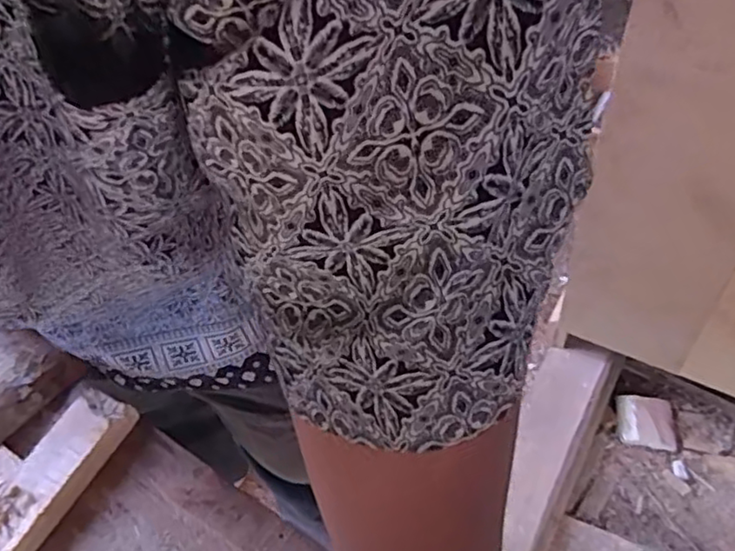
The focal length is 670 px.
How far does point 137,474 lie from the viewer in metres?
0.468

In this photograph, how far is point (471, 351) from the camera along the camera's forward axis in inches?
7.69

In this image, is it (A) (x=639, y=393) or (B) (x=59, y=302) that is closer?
(B) (x=59, y=302)

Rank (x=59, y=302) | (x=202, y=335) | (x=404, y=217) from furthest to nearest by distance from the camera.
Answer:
1. (x=202, y=335)
2. (x=59, y=302)
3. (x=404, y=217)

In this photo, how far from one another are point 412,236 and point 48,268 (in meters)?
0.231

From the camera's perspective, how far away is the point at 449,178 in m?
0.160

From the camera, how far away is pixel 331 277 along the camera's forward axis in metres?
0.191

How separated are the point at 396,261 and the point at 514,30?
0.213ft

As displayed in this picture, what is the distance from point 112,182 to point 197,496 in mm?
332

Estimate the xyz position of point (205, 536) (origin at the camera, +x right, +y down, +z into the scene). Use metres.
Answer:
(-0.109, 0.176, 0.442)

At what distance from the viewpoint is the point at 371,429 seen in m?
0.213

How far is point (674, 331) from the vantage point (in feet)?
3.673

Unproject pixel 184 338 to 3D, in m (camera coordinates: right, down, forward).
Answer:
(-0.138, 0.048, 0.497)

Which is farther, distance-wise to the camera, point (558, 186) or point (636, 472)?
point (636, 472)

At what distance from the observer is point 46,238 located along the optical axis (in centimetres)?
29.9

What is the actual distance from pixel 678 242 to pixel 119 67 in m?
0.994

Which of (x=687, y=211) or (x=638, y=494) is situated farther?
(x=638, y=494)

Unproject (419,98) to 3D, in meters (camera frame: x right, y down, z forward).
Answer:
(0.012, -0.041, 0.156)

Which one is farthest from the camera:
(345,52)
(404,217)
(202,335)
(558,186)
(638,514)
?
(638,514)

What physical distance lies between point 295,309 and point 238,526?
29.5cm

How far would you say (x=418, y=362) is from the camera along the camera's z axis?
19.5cm

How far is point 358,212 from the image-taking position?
0.168 metres

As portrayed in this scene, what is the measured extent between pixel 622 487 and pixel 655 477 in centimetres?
5.8
